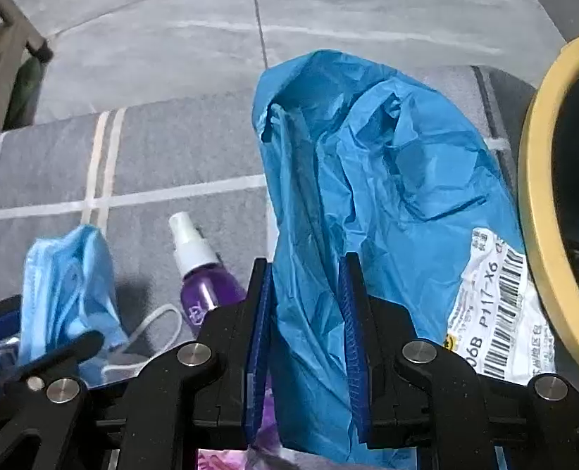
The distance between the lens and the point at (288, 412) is 4.3 inches.
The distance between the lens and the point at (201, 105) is 10.8 inches.
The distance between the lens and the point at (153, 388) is 2.8 inches.
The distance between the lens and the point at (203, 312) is 8.1 inches.
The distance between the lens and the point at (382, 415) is 2.8 inches.
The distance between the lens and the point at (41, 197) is 11.0 inches.
